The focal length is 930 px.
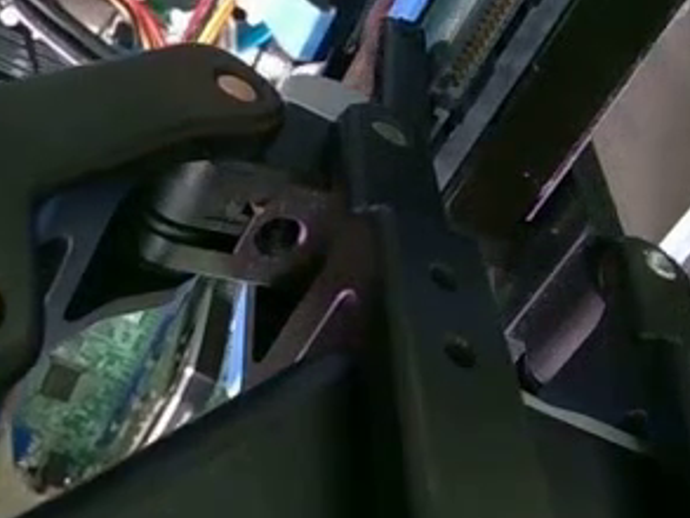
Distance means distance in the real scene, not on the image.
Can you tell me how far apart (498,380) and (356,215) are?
0.03 metres

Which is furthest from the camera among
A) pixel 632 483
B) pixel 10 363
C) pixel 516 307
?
pixel 516 307

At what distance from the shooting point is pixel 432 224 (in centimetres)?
9.9

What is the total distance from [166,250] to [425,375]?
0.128 ft

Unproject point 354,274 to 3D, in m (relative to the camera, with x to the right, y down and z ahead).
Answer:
(0.001, 0.001, 0.095)

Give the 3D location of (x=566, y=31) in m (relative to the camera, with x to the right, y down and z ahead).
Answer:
(0.031, -0.031, 0.125)

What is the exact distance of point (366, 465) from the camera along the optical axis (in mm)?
78

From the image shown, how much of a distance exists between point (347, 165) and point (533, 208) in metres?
0.04

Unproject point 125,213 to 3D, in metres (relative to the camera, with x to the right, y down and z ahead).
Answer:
(-0.024, -0.005, 0.104)

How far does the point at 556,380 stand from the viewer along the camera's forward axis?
126 mm

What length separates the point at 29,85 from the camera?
0.09 meters

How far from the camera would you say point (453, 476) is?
71 mm

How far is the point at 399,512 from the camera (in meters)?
0.07

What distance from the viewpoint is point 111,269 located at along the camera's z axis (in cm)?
10.4

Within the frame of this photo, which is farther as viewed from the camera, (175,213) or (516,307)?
(516,307)

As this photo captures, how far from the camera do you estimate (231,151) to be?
0.347 ft

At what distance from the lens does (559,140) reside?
13.3cm

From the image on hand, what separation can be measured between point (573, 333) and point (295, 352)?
1.68 inches

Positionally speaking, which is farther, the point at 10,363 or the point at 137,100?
the point at 137,100

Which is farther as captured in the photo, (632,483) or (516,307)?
(516,307)

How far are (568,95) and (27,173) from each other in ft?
0.25

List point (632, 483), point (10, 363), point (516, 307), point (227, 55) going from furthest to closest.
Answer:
point (516, 307) > point (227, 55) > point (632, 483) > point (10, 363)
